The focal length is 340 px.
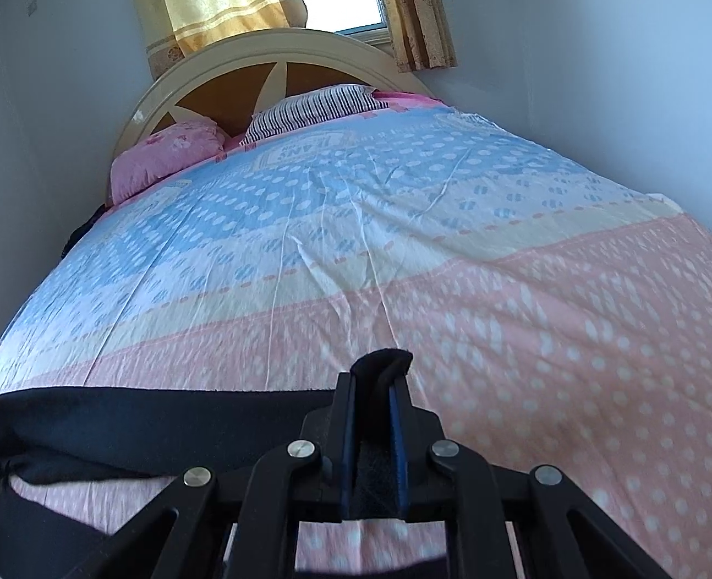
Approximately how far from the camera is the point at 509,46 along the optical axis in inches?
54.72

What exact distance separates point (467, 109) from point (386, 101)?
0.646 meters

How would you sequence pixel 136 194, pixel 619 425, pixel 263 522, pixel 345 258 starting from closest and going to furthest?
pixel 263 522 < pixel 619 425 < pixel 345 258 < pixel 136 194

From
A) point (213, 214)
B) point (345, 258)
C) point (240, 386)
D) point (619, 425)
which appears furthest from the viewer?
point (213, 214)

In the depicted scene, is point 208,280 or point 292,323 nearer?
point 292,323

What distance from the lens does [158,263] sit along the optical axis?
1.848 ft

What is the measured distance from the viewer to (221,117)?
4.877 feet

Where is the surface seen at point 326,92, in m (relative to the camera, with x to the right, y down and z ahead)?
(-0.132, -0.849, 1.290)

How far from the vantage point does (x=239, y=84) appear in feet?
4.588

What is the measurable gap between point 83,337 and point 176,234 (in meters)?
0.305

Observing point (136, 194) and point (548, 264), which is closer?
point (548, 264)

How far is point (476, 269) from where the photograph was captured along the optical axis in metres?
0.320

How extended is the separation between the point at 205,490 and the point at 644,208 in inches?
20.98

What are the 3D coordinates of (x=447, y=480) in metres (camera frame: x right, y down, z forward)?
(0.021, 0.044, 0.067)

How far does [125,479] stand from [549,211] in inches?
21.05

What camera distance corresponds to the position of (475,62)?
4.775 feet

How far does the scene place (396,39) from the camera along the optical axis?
132.3 centimetres

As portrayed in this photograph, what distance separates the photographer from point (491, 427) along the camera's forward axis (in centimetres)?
19.2

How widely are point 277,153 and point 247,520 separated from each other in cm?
104.1

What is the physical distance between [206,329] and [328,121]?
1.092m

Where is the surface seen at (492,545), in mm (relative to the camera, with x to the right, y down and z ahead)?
(24, 45, 44)

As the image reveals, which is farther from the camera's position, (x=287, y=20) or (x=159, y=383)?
(x=287, y=20)

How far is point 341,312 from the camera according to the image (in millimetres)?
332
